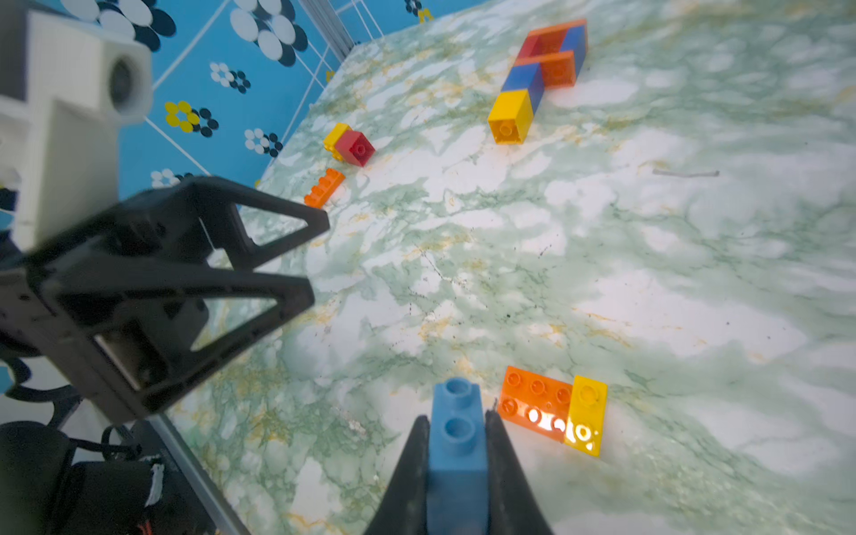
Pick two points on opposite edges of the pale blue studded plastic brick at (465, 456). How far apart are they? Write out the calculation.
True span ≈ 1.4 cm
Edge pixels: (429, 456), (487, 456)
Span in the image = 487 − 429 = 58 px
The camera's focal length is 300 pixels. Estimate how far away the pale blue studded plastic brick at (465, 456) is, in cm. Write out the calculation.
Depth = focal length × true span ÷ span in the image = 300 × 1.4 ÷ 58 = 7.2 cm
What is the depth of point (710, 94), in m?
0.254
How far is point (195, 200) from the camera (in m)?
0.187
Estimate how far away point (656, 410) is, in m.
0.173
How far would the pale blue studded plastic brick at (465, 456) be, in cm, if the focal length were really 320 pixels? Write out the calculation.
Depth = focal length × true span ÷ span in the image = 320 × 1.4 ÷ 58 = 7.7 cm
